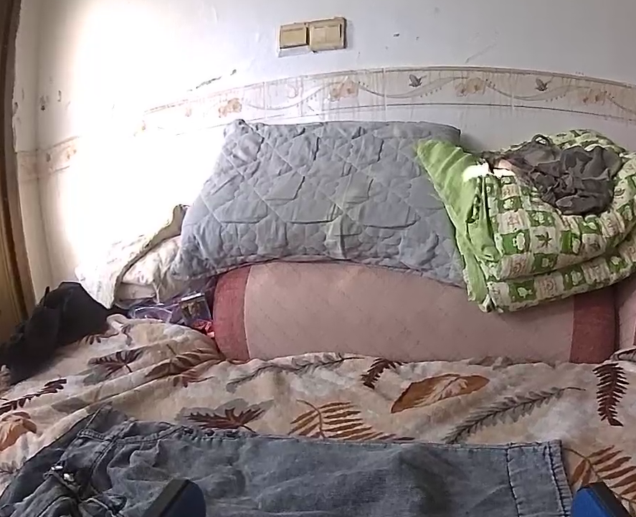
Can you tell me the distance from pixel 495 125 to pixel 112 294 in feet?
3.146

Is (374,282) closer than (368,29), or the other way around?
(374,282)

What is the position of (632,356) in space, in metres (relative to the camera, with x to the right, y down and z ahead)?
(0.558, 0.150, 0.623)

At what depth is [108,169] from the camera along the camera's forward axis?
1242mm

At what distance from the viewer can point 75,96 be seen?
1.241 metres

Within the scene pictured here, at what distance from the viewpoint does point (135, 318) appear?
939mm

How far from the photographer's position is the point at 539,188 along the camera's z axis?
0.704 meters

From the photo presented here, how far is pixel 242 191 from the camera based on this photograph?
2.932 ft

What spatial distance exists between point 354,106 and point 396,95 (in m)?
0.104

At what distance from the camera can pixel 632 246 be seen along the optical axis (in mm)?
626

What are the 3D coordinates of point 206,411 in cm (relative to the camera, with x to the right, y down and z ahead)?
(-17.8, 22.6, 63.4)

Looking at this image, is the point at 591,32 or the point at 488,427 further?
the point at 591,32

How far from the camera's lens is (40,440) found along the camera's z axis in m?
0.522

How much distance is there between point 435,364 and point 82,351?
758 mm

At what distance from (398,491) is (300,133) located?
79.9 centimetres

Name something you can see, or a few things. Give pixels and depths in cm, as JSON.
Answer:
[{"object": "jeans", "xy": [365, 499], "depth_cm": 38.8}]

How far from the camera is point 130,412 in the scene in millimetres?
632
